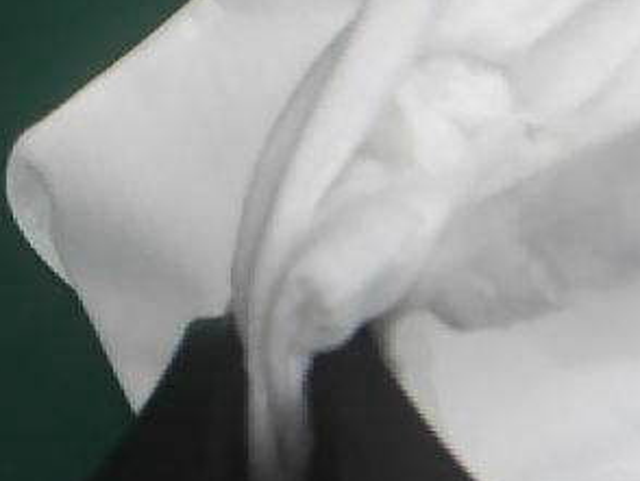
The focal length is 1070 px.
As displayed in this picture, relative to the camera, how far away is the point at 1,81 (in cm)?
31.1

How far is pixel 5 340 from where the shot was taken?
0.29 m

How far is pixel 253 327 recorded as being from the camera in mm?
114

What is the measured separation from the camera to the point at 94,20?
304mm

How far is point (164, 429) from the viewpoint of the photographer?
0.310ft

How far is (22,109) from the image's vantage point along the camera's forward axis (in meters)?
0.31

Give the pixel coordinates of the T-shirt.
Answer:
[608, 186]

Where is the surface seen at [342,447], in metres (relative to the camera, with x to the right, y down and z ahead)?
(0.002, 0.017, 0.093)

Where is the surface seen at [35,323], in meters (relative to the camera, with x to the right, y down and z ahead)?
(-0.077, 0.022, 0.292)

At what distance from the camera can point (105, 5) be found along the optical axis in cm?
30.3

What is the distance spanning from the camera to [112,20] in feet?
0.99
